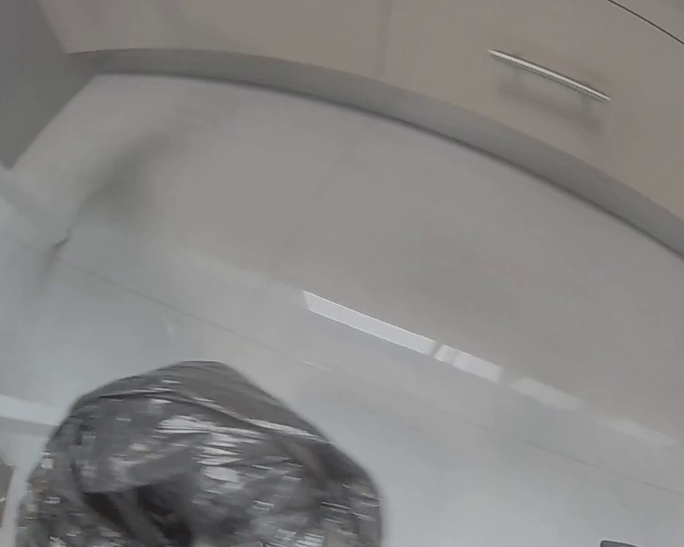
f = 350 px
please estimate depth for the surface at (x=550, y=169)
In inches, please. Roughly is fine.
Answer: I'd estimate 22 in.
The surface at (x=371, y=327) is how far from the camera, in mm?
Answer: About 465 mm.
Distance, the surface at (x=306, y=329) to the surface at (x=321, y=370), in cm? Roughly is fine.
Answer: Roughly 6 cm in a straight line.
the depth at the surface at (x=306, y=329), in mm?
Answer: 469 mm or so.
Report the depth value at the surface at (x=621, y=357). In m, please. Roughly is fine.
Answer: Roughly 0.42 m from the viewpoint.
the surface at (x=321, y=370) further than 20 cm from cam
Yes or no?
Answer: Yes.
